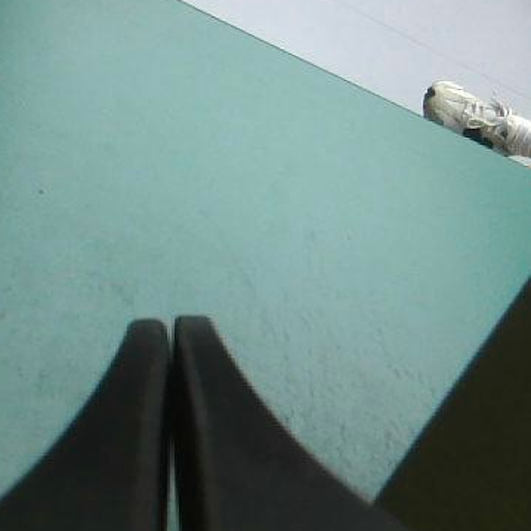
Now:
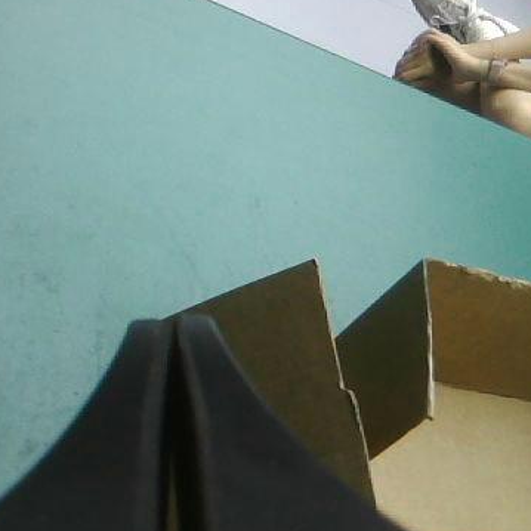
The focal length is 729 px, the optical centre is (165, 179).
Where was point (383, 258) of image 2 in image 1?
[431, 295]
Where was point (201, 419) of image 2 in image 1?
on the gripper
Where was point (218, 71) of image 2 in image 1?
[279, 111]
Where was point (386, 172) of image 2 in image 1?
[436, 215]
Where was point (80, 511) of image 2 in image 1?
on the gripper
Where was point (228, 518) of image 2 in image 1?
on the gripper
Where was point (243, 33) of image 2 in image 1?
[304, 77]
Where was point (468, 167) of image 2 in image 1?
[515, 216]
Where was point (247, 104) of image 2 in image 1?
[306, 143]
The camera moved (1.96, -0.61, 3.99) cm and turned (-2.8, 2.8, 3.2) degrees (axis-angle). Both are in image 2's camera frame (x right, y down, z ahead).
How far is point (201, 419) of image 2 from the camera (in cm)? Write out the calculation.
In image 1: it moves with the camera, so can't triangulate
Estimated depth: about 8.5 cm
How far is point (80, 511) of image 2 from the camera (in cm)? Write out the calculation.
In image 1: it moves with the camera, so can't triangulate
Estimated depth: about 6.7 cm
